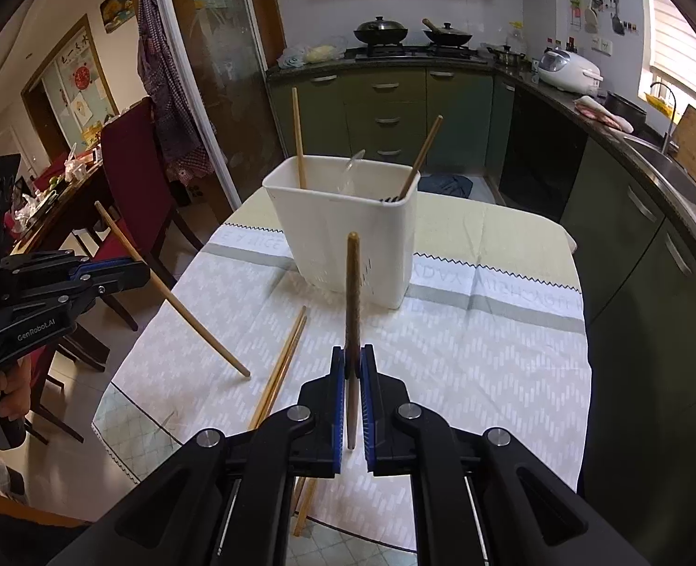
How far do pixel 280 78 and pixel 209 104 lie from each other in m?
0.58

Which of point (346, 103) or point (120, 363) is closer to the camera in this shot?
point (120, 363)

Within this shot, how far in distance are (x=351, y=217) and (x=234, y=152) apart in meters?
1.13

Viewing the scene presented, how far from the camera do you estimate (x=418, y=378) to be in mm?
280

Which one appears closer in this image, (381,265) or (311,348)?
(381,265)

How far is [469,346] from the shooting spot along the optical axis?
293 mm

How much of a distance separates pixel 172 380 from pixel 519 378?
0.42m

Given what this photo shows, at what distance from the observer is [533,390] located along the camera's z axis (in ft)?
0.81

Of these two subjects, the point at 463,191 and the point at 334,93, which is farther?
the point at 463,191

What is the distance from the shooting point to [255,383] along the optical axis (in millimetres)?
300

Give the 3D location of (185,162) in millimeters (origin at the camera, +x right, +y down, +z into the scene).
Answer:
(-751, -560, 1097)

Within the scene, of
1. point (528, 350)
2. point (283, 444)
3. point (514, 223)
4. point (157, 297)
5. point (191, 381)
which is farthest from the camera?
point (157, 297)

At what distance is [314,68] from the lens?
1.24 metres

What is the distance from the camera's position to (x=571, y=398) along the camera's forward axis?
230 mm

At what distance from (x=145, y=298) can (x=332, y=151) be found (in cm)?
146.6

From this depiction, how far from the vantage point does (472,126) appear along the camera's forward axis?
4.667 feet

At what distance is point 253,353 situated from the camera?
1.065 ft

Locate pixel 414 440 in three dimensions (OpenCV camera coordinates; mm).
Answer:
(19, 44, 71)

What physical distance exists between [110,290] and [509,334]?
1.235 feet

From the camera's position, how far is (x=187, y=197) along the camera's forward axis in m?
1.98

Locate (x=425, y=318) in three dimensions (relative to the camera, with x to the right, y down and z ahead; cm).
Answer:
(9.0, 4.1, 32.4)

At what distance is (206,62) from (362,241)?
3.725ft

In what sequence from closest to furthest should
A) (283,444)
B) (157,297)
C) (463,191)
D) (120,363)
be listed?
(283,444) → (120,363) → (157,297) → (463,191)
